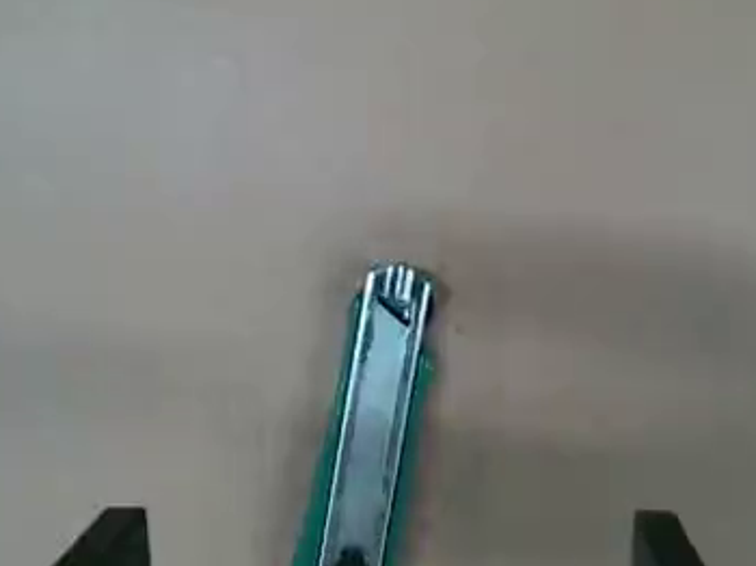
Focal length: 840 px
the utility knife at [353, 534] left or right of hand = left
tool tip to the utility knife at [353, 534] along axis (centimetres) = 12
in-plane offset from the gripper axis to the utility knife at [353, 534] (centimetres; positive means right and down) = -2, 6
